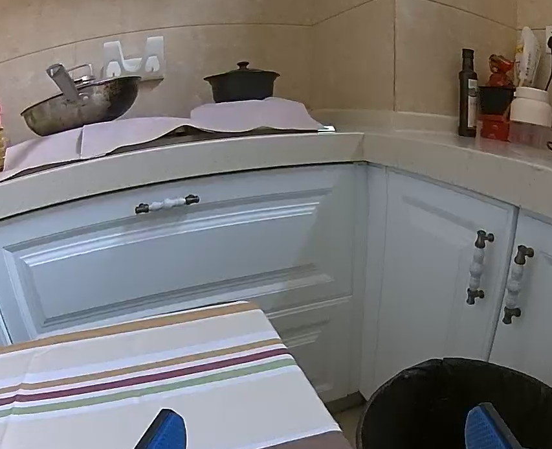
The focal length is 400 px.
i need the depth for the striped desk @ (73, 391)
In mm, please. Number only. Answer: 332
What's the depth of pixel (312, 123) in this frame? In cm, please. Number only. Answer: 86.6
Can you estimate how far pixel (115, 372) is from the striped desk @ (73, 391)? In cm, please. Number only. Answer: 5.0
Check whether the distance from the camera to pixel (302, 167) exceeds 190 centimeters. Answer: No
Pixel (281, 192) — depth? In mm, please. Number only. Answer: 801
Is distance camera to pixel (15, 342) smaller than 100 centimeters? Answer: Yes
